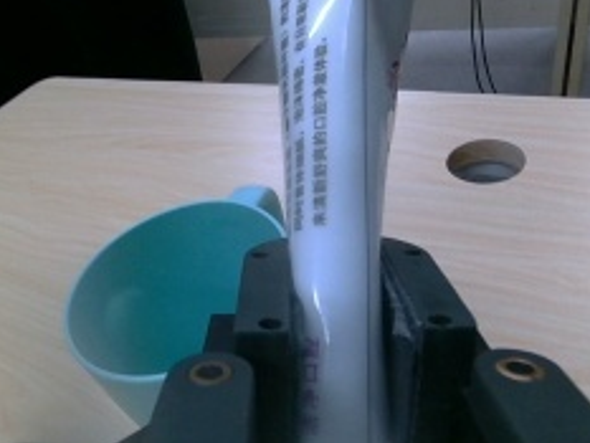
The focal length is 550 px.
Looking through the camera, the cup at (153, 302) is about 9.4 inches away.
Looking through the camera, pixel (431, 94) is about 17.6 inches away.
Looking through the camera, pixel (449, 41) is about 57.3 inches away.
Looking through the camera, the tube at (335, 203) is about 3.3 inches away.
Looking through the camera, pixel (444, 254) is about 12.4 inches away.
